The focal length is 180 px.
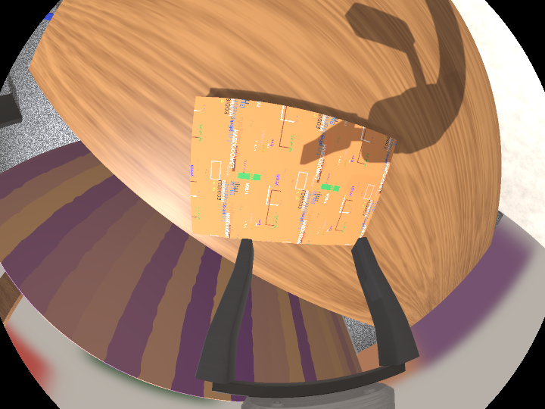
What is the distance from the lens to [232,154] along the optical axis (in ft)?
0.490

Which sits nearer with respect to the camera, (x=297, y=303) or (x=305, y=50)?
(x=305, y=50)

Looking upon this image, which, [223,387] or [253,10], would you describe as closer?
[223,387]

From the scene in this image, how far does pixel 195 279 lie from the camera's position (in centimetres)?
42.4

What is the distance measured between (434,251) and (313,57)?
0.412 m

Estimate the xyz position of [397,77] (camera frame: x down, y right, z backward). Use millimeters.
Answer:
(-140, 137, -135)

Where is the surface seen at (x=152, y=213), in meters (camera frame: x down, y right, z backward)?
(0.028, -0.354, -0.462)

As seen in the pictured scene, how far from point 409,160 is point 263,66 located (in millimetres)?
198

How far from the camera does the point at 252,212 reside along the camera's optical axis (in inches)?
6.91

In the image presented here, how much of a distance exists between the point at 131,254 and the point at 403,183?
52.8 centimetres

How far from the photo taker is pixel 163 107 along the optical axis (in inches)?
5.30

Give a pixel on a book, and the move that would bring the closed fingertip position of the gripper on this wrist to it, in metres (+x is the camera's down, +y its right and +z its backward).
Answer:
(283, 173), offset (-0.052, -0.010, -0.055)

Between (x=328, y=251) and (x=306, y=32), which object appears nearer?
(x=306, y=32)

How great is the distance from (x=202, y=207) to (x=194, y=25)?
0.182m

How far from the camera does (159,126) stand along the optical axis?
0.142 meters

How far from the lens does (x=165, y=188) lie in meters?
0.170

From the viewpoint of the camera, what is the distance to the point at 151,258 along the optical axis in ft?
1.191

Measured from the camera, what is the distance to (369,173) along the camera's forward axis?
168mm
